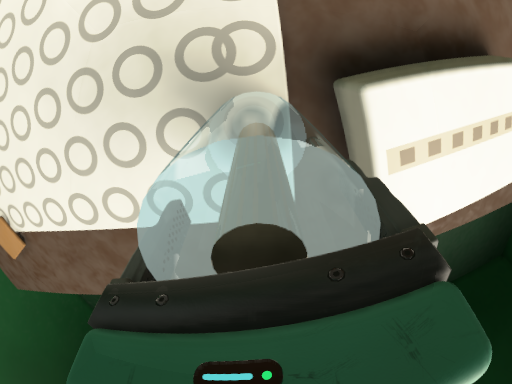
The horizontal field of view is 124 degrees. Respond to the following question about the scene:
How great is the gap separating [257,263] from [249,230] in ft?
0.058

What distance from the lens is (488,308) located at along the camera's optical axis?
1159mm

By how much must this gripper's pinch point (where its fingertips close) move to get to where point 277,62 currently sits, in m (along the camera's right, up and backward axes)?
(0.021, 0.139, -0.073)

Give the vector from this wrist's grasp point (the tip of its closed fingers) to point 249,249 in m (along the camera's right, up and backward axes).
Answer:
(-0.005, -0.022, 0.062)

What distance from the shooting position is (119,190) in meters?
0.301

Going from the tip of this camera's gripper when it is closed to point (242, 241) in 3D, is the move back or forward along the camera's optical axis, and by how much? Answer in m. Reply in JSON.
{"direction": "back", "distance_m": 0.064}

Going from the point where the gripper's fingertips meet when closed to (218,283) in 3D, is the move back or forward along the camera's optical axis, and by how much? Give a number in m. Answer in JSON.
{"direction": "back", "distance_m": 0.089}

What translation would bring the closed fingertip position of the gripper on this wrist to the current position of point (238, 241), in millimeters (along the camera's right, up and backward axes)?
(-9, -18, 64)

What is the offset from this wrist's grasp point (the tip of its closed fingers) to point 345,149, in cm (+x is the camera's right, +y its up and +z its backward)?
(11.0, 5.4, -12.8)

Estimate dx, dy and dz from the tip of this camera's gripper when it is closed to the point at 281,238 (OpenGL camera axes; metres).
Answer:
(0.007, -0.017, 0.064)

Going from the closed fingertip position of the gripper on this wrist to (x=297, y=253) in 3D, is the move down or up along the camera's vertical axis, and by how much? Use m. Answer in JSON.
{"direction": "down", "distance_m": 0.024}

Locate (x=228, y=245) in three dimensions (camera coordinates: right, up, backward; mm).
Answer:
(-11, -21, -90)

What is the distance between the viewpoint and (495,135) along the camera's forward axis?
0.575 ft

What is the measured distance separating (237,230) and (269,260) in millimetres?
20

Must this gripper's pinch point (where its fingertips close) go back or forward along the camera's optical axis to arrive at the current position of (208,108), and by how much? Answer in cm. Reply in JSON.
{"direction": "forward", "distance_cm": 9.8}

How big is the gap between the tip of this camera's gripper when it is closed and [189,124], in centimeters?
15.5

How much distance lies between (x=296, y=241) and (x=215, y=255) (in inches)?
1.29

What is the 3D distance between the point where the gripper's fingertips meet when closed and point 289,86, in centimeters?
15.5

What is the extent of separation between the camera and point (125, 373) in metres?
0.040

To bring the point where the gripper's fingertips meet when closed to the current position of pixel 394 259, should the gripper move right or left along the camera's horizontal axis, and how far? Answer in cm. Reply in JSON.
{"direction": "right", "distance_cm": 3.4}
